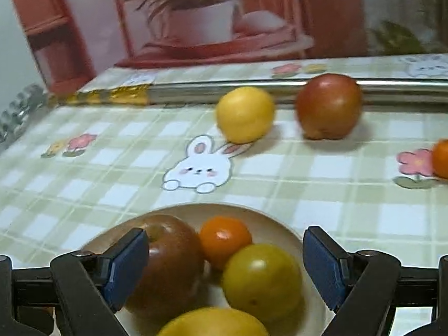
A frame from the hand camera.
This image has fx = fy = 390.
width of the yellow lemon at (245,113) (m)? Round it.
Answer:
0.06 meters or so.
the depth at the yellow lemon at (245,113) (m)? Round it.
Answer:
Roughly 0.38 meters.
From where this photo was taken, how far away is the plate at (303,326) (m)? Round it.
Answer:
0.20 meters.
